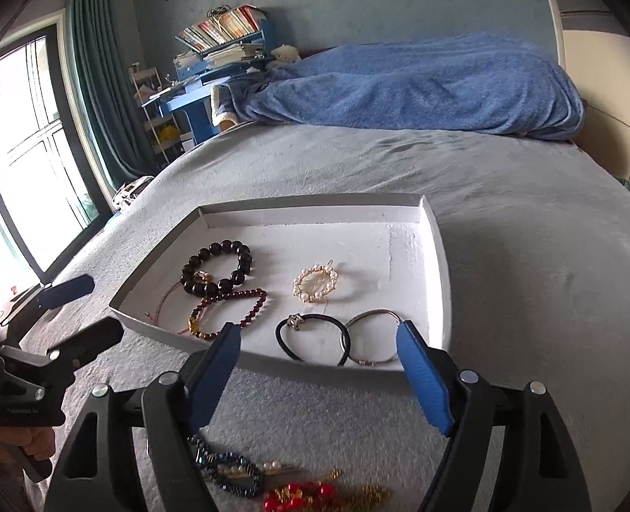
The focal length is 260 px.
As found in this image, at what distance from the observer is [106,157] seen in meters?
1.291

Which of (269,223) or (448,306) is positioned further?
(269,223)

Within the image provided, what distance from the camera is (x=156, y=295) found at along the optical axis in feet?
0.822

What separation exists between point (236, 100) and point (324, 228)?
856 millimetres

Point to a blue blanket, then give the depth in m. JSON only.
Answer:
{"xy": [403, 87], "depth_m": 0.653}

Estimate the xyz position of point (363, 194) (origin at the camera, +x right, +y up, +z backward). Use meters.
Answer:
(0.051, 0.065, -0.264)

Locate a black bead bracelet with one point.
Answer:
(219, 267)

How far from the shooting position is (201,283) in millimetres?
244

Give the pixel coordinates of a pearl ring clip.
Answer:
[317, 282]

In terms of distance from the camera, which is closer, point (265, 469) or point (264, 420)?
point (265, 469)

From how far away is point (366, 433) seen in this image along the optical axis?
123mm

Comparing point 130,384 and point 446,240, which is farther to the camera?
point 446,240

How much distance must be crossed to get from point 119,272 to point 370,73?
971mm

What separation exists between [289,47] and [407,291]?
1.650 metres

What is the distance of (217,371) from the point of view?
3.21 inches

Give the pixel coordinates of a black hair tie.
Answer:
(313, 339)

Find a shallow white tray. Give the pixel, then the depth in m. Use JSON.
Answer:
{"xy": [311, 211], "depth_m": 0.290}

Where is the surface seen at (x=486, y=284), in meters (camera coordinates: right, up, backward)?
(0.150, -0.024, -0.189)

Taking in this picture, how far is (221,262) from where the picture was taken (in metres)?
0.277

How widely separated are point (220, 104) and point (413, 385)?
1.074 meters

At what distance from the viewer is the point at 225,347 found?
0.300ft

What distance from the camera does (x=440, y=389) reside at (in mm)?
65

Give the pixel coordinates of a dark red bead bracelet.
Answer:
[231,314]
